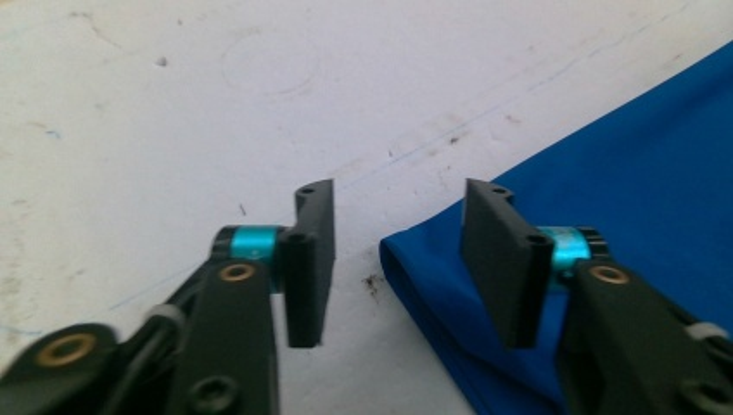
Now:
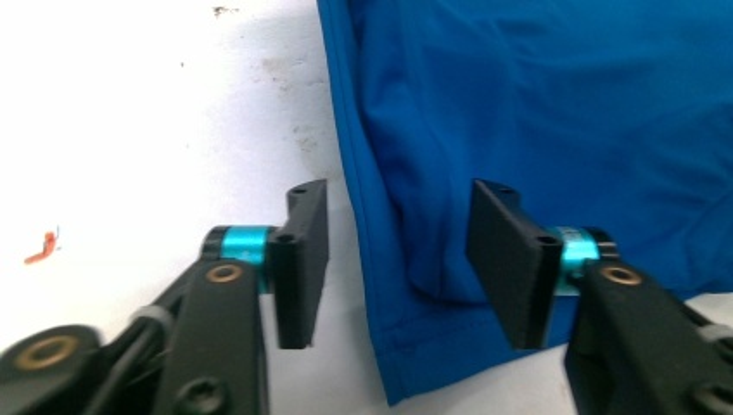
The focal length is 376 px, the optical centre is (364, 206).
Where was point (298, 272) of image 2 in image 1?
on the gripper
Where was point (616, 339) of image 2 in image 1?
on the gripper
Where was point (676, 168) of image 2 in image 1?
out of view
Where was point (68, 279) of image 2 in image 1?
out of view
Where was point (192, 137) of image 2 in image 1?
out of view
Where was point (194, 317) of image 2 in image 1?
on the gripper
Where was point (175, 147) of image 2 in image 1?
out of view
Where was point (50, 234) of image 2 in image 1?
out of view
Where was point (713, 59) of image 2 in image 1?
out of view
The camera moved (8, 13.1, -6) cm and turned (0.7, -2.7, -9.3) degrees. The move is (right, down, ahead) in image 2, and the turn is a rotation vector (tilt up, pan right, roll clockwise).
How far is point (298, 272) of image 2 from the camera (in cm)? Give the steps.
Match in image 1: it moves with the camera, so can't triangulate
Depth ≈ 7.2 cm
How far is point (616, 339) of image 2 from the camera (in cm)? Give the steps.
Match in image 1: it moves with the camera, so can't triangulate
Depth ≈ 5.6 cm
